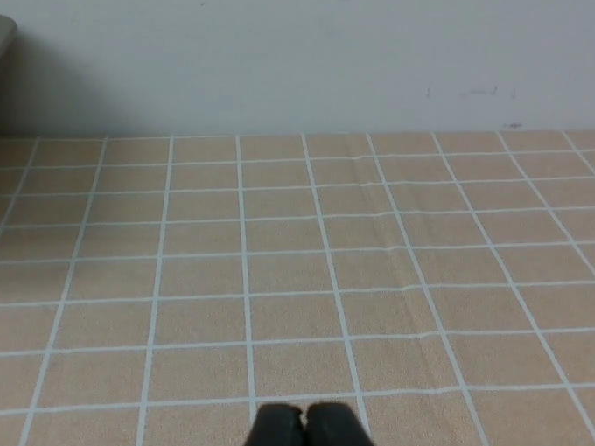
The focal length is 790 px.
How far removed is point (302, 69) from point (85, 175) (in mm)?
166

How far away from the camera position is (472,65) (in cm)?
56.2

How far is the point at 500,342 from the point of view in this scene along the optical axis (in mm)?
384

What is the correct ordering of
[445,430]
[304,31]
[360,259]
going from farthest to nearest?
1. [304,31]
2. [360,259]
3. [445,430]

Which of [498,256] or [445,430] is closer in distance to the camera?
[445,430]

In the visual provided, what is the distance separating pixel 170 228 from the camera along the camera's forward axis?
18.36 inches

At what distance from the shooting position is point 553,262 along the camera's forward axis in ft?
1.45

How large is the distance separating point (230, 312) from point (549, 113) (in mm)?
312

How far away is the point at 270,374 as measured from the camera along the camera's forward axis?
36.0 cm

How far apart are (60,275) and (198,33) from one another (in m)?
0.20

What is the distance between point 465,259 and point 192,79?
0.23 m

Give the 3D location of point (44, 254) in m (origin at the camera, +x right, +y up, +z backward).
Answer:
(-0.141, -0.018, -0.439)

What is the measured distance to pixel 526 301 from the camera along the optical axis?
0.41 metres

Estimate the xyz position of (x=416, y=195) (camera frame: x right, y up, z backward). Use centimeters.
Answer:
(7.6, 1.7, -50.7)

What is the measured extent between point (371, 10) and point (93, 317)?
0.924 ft

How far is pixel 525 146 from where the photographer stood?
0.57 meters

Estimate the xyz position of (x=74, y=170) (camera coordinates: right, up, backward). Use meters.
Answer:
(-0.148, 0.035, -0.526)

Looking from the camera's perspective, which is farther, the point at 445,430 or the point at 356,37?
the point at 356,37

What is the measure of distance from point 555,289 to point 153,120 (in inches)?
11.95

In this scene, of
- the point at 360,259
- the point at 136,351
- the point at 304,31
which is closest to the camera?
the point at 136,351

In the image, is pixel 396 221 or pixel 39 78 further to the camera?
pixel 39 78

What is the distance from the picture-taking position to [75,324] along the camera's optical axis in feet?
1.27

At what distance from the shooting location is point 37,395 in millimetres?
345
